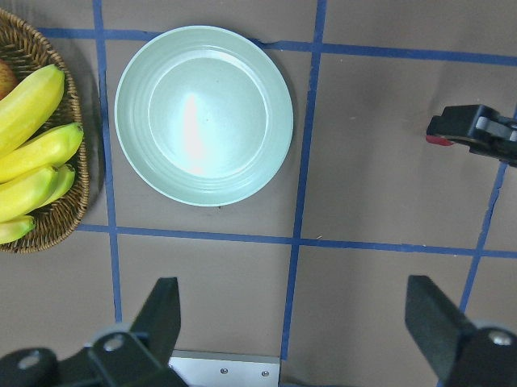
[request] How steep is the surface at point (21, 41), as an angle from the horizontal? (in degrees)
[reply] About 42°
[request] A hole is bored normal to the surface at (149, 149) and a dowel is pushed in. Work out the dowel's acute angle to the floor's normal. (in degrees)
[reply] About 28°
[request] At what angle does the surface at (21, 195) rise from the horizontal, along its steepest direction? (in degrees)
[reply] About 9°
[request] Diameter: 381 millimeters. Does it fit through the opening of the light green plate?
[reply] No
